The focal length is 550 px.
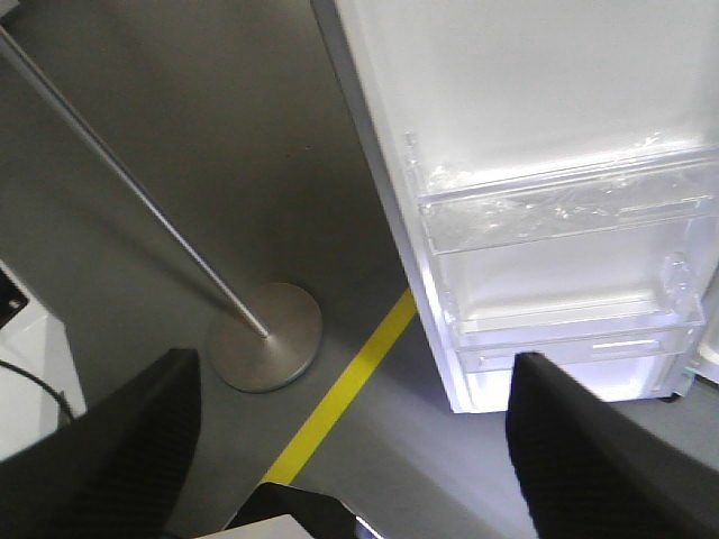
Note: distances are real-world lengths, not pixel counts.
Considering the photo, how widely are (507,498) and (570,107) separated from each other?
0.774 meters

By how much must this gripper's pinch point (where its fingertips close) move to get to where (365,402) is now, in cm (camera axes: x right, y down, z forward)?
(1.5, 28.7, 105.9)

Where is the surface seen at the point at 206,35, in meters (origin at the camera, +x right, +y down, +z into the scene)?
(-0.633, -0.910, 2.320)

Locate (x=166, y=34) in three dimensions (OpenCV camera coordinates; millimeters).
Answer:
(-830, -954, 2421)

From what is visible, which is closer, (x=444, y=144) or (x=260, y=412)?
(x=444, y=144)

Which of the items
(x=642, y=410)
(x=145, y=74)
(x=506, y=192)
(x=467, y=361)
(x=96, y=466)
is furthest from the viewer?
(x=145, y=74)

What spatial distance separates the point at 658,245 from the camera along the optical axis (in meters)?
0.622

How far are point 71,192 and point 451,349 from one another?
167.5cm

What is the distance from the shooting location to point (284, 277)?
1.441 metres

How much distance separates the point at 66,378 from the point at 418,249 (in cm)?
35.3

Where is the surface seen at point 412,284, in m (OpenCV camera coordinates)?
(0.065, 0.037, 0.666)

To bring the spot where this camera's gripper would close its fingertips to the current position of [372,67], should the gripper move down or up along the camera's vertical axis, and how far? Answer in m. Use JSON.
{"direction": "up", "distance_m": 0.159}

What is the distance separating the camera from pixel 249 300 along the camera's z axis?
4.575 ft

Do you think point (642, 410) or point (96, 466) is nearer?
point (96, 466)

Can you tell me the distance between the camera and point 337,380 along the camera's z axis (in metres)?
1.227

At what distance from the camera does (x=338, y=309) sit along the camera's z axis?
52.41 inches

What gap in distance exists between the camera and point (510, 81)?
1.470 ft

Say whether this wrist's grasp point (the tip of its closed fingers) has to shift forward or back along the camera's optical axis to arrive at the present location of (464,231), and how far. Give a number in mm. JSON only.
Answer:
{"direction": "forward", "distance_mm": 360}

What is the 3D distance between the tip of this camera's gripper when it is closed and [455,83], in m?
0.374

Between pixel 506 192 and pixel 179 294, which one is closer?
pixel 506 192

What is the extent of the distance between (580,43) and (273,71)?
68.23 inches

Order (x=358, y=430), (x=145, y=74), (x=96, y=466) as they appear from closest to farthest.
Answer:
(x=96, y=466), (x=358, y=430), (x=145, y=74)

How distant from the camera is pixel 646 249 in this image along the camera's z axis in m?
0.637

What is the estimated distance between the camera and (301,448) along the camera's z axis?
1163 mm

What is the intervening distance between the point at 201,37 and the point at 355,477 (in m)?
1.924

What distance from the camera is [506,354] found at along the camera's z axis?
2.392 ft

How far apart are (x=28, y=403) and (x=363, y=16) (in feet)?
1.318
